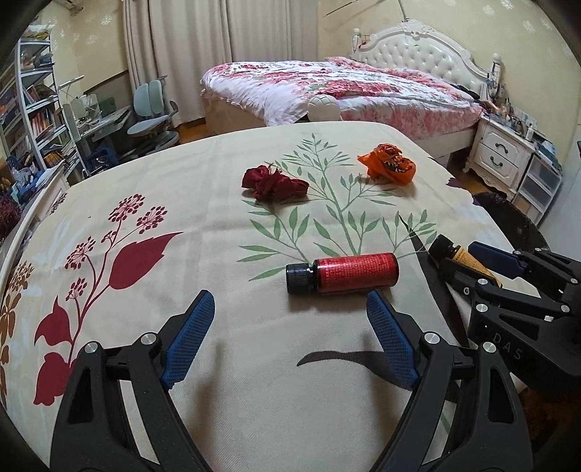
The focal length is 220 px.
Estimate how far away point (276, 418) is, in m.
0.089
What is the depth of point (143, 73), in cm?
157.4
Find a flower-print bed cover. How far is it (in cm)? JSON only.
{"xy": [289, 384], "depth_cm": 10.3}
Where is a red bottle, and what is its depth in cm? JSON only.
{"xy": [372, 271], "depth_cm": 12.7}
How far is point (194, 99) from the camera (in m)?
2.161
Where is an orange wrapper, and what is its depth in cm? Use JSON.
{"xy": [386, 161], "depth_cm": 21.0}
